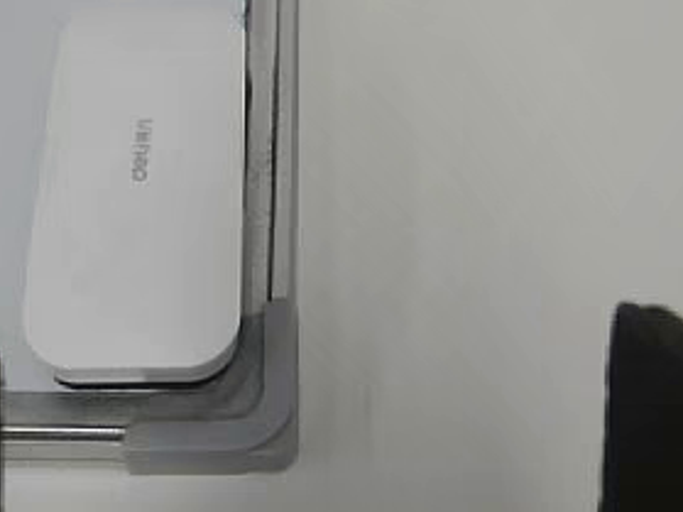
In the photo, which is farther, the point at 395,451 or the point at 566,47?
the point at 566,47

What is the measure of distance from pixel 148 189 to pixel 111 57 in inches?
2.47

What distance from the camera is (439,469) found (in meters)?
0.355

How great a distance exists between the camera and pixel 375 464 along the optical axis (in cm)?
35.5

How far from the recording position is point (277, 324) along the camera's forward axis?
1.195 feet

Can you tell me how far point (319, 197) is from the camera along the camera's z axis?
0.400 meters

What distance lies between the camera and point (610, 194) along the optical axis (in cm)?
40.5

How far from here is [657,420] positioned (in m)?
0.109

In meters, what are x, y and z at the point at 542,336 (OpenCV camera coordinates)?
(0.062, 0.025, 0.377)

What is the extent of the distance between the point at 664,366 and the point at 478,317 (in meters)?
0.273

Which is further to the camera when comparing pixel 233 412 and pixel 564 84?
pixel 564 84

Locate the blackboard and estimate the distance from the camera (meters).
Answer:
(214, 442), 0.345 meters

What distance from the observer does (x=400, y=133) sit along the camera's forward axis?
41.4 cm

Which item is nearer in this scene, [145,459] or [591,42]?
[145,459]

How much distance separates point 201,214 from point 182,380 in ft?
0.187

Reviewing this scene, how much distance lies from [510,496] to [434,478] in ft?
0.072

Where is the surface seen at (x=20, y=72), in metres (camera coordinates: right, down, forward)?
(-0.113, -0.065, 0.417)

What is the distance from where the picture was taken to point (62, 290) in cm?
35.3

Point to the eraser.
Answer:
(138, 197)
